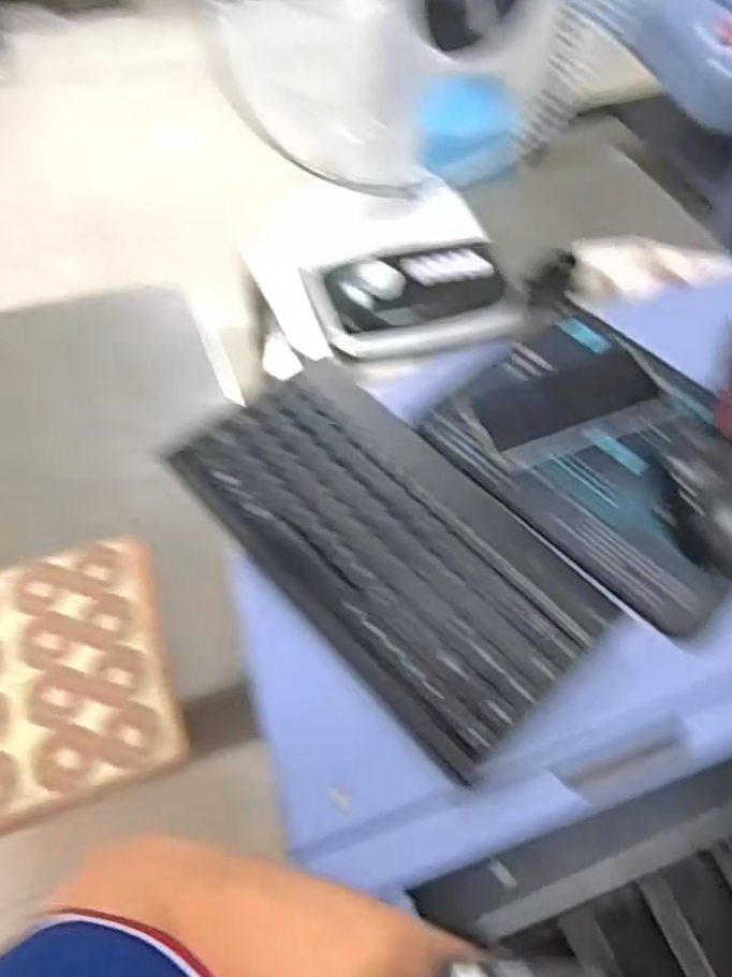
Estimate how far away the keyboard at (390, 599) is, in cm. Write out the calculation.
Edges: (219, 419), (538, 706)
Physical span ≈ 28.5 cm
Apparent span = √((538 − 219)² + (706 − 419)²) = 429 px
Focal length ≈ 740 px
Distance = focal length × physical span ÷ apparent span = 740 × 28.5 ÷ 429 = 49.2 cm
